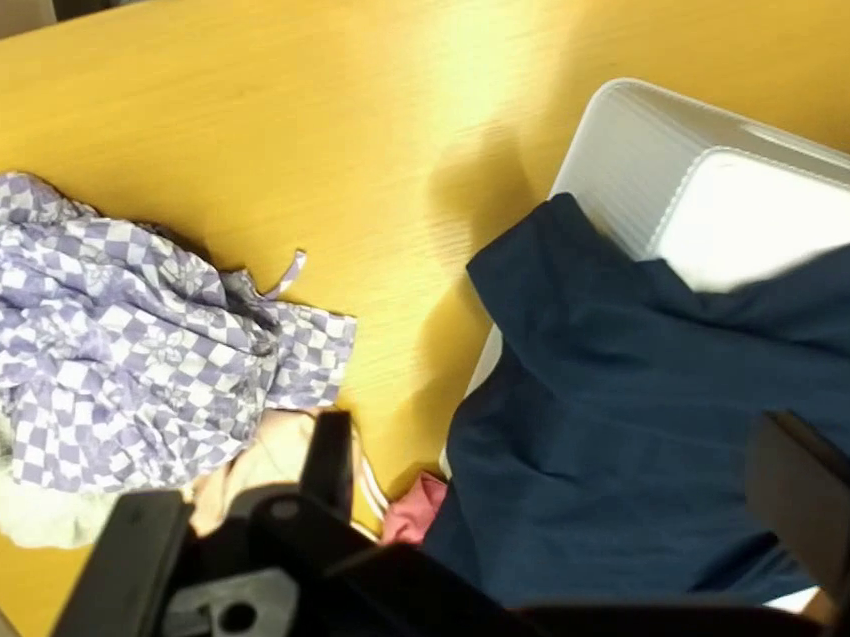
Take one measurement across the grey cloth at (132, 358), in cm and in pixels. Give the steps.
Actual size ≈ 19.1 cm
Opposite edges: (95, 490), (167, 239)
Apparent size = sqrt((167 - 95)^2 + (490 - 239)^2) = 261 px
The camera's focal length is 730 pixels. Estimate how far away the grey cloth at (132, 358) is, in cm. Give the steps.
Distance = focal length * actual size / apparent size = 730 * 19.1 / 261 = 53.4 cm
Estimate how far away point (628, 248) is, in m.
0.446
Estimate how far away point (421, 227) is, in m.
0.569
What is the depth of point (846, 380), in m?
0.439
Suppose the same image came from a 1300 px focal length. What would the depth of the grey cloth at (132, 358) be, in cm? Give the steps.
Distance = focal length * actual size / apparent size = 1300 * 19.1 / 261 = 95.1 cm
